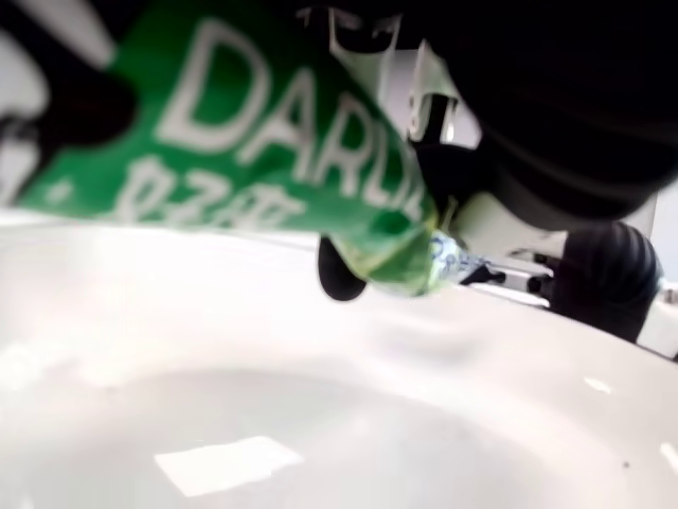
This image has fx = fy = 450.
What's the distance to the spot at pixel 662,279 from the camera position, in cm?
Estimated at 17.5 centimeters.
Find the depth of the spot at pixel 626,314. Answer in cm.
Roughly 18.0 centimeters from the viewpoint.
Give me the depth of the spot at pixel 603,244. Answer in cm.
18.3 centimeters or so.
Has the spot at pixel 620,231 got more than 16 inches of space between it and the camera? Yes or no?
No
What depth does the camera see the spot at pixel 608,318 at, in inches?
7.4 inches.
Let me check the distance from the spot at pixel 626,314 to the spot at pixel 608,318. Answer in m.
roughly 0.011 meters
